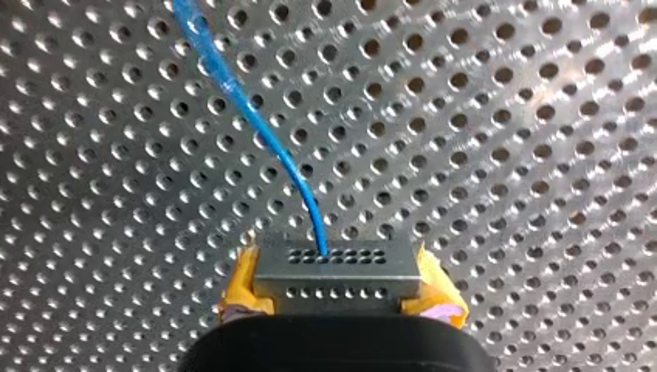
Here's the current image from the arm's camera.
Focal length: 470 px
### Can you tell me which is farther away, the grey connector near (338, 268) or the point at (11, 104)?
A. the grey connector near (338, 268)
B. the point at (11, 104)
B

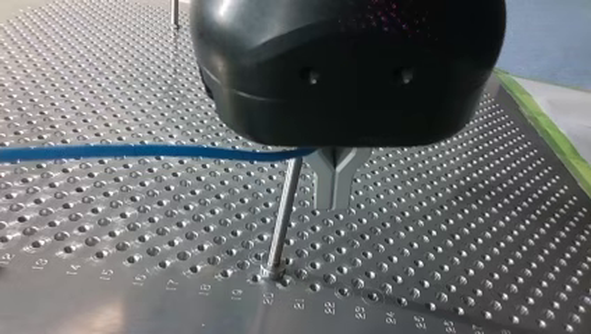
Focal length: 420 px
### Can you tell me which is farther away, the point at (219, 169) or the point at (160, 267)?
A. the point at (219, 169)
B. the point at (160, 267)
A

